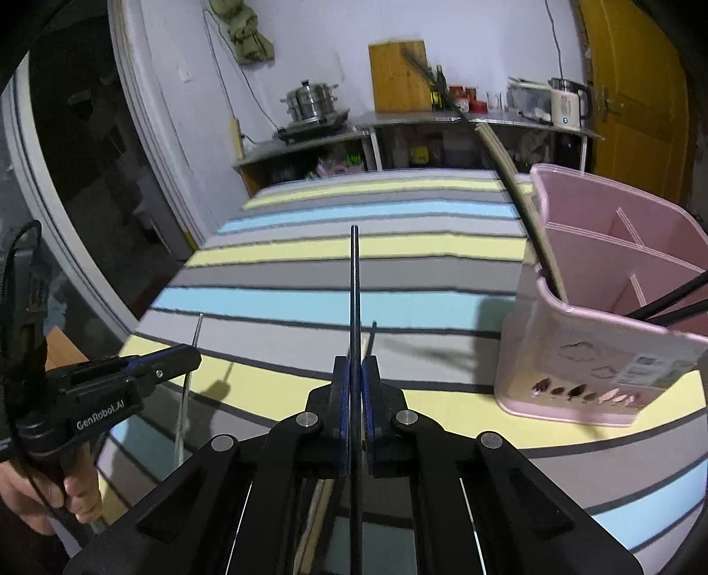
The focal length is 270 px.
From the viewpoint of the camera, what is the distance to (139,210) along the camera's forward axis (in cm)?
189.6

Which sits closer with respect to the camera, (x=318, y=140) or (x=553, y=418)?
(x=553, y=418)

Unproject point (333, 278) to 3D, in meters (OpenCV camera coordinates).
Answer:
(-0.021, -0.022, 0.309)

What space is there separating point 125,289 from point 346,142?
250.6 cm

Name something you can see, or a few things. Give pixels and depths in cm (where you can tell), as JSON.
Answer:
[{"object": "kettle", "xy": [569, 102]}, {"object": "long-handled utensil", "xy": [513, 188], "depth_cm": 8.3}, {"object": "pink compartmented utensil holder", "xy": [589, 336]}, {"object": "black chopstick", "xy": [355, 283]}]

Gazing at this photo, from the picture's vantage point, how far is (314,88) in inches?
40.43

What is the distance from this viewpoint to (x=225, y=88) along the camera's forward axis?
1.02 metres

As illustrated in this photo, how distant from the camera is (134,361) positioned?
0.445ft

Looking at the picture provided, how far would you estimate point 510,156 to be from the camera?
114.2 cm

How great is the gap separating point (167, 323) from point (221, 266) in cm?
12.4

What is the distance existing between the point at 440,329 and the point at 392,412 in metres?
0.16

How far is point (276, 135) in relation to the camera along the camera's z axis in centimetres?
112.6

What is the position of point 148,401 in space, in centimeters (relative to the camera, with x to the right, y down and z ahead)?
(-23.2, 11.8, 23.0)

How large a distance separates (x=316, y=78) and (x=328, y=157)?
1.986 ft

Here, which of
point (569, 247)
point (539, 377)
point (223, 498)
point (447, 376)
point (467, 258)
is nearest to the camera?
point (223, 498)

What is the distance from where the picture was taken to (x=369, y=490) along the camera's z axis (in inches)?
5.74

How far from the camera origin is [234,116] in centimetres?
111.8

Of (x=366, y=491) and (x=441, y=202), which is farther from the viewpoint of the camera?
(x=441, y=202)
